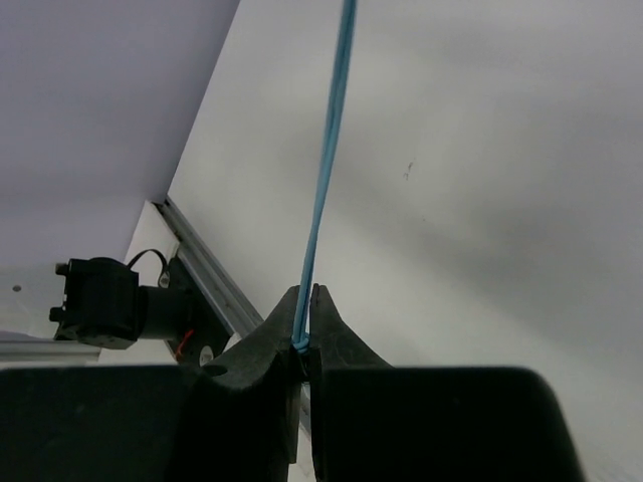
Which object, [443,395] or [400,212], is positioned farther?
[400,212]

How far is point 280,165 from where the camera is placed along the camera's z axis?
0.41 meters

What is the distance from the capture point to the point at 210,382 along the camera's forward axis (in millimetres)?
39

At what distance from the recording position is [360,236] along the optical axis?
314mm

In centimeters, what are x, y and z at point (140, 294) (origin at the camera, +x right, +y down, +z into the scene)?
(-20.7, 5.7, 44.6)

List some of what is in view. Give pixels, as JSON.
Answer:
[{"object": "thin blue cable", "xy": [327, 151]}]

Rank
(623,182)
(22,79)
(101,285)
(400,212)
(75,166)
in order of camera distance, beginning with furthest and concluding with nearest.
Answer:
(75,166) → (22,79) → (101,285) → (400,212) → (623,182)

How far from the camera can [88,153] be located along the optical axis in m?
0.61

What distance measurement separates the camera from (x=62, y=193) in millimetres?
618

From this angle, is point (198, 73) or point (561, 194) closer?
point (561, 194)

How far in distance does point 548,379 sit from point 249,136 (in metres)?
0.40

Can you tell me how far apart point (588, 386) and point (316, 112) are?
12.11 inches

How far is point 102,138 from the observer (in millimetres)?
614

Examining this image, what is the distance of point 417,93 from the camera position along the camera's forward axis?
0.975 feet

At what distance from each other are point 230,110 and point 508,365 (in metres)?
0.45

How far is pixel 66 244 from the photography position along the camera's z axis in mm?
654

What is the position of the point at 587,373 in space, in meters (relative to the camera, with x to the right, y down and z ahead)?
(0.127, 0.062, 0.189)

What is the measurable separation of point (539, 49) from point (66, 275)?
0.44 meters
